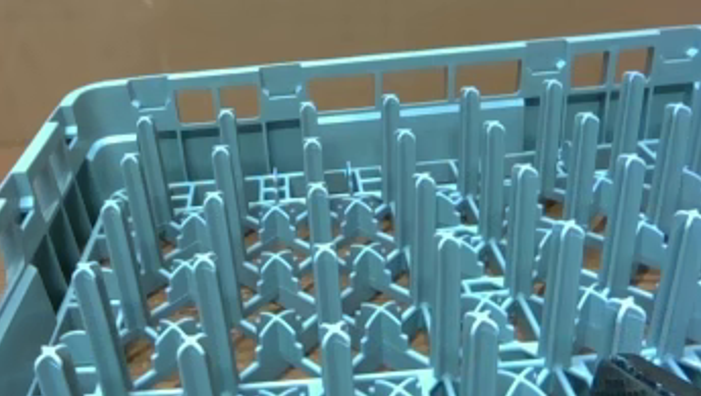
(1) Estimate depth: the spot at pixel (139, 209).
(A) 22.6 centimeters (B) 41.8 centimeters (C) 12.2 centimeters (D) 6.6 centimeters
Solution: (B) 41.8 centimeters
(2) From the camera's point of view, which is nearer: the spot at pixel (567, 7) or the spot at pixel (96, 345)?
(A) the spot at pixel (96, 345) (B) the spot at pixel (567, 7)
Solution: (A) the spot at pixel (96, 345)
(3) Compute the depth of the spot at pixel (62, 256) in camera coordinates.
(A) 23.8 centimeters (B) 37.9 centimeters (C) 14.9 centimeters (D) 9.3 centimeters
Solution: (B) 37.9 centimeters
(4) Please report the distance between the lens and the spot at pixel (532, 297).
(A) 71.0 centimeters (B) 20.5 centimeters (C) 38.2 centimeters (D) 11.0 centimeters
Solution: (C) 38.2 centimeters
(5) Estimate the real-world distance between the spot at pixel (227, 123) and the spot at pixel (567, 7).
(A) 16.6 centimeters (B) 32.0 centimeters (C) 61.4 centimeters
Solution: (B) 32.0 centimeters
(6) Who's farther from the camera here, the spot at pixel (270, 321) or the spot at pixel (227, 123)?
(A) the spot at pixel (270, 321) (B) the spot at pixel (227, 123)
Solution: (B) the spot at pixel (227, 123)
